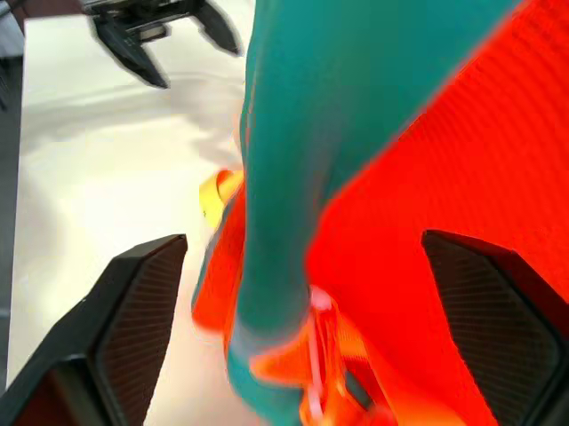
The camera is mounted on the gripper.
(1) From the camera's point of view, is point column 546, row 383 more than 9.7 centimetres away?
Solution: no
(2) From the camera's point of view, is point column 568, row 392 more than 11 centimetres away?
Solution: no
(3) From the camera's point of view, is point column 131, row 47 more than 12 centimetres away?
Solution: yes
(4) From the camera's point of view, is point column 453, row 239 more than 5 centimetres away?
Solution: yes
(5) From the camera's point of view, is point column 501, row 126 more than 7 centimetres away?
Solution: yes
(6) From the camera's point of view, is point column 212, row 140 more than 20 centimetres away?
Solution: yes
